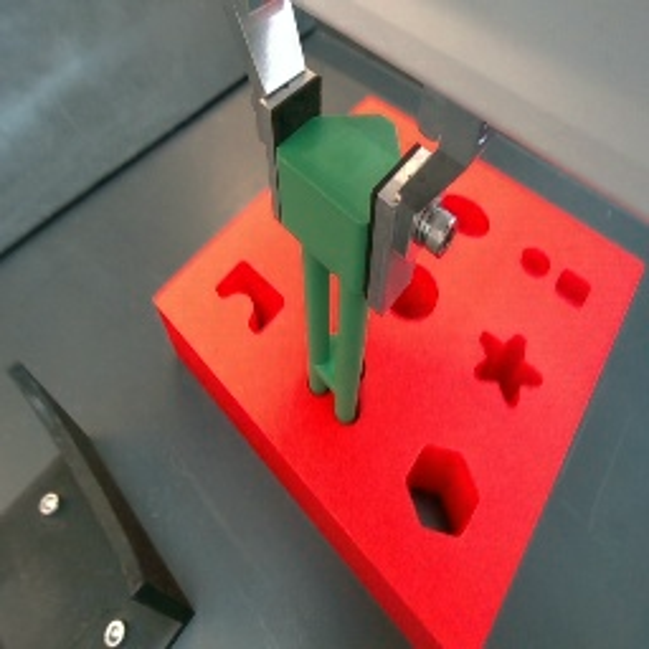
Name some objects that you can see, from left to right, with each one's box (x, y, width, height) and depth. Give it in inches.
- black metal bracket: [0, 365, 193, 284], 8.8 in
- red block with holes: [155, 162, 486, 484], 9.9 in

